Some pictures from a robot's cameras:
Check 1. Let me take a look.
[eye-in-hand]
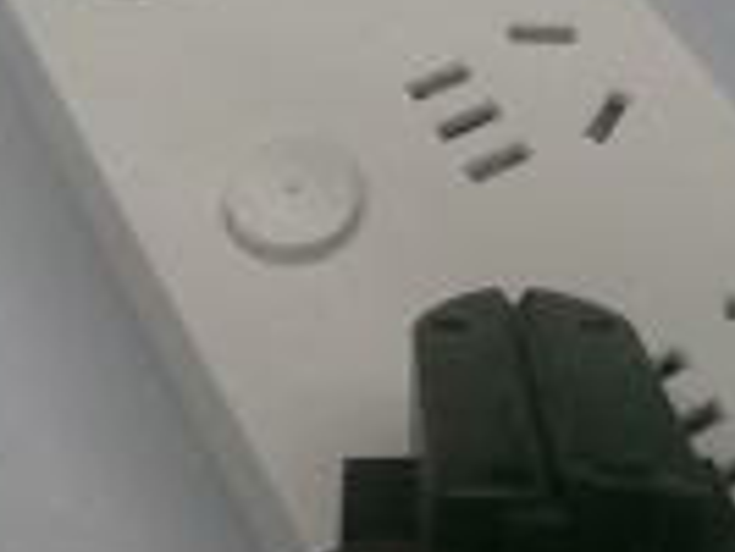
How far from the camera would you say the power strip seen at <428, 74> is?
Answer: ~13.8 centimeters
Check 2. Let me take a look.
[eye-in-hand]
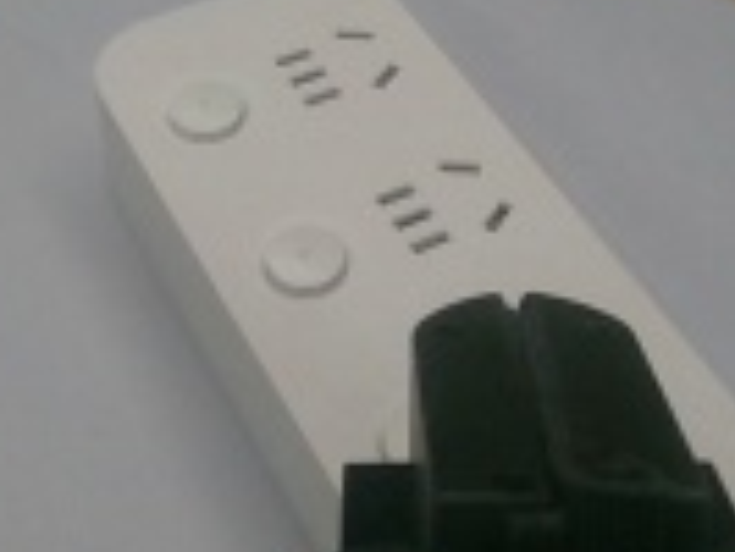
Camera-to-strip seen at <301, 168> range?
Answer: ~22.7 centimeters
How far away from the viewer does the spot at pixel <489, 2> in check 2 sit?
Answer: ~30.9 centimeters
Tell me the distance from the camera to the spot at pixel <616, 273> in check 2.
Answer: ~21.5 centimeters
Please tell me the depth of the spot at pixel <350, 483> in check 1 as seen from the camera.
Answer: ~8.7 centimeters
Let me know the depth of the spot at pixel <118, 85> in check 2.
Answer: ~23.9 centimeters
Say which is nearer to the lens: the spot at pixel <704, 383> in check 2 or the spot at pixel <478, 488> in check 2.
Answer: the spot at pixel <478, 488> in check 2
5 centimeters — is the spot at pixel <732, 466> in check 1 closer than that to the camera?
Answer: no
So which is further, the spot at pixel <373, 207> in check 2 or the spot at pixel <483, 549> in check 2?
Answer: the spot at pixel <373, 207> in check 2
